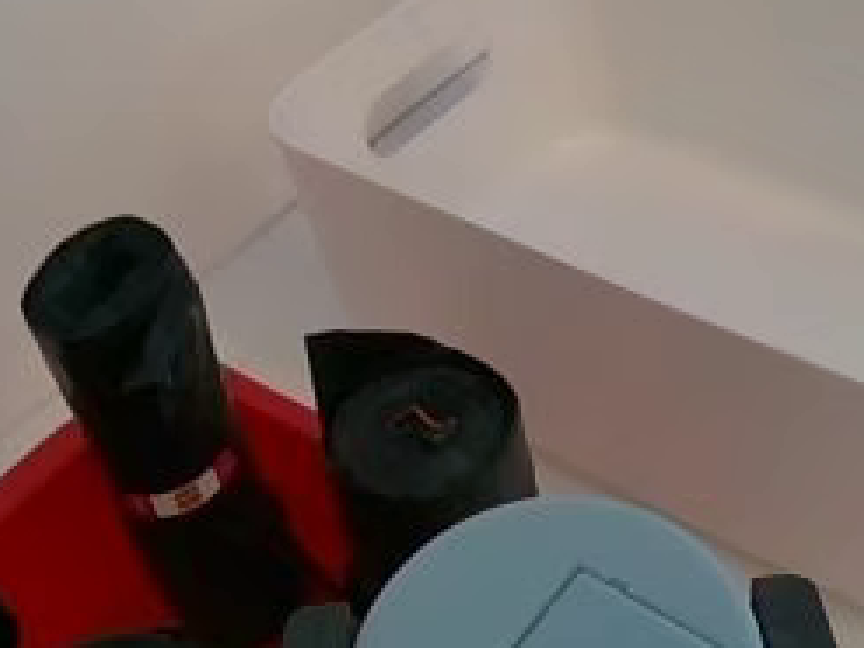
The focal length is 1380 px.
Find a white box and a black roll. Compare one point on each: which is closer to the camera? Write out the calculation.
White box: pixel (809, 246), depth ≈ 59.2 cm
Black roll: pixel (428, 450), depth ≈ 31.3 cm
Comparison: 31.3 < 59.2
Closer to the camera: black roll
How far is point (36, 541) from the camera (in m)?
0.45
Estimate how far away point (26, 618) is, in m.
0.46
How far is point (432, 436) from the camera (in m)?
0.32
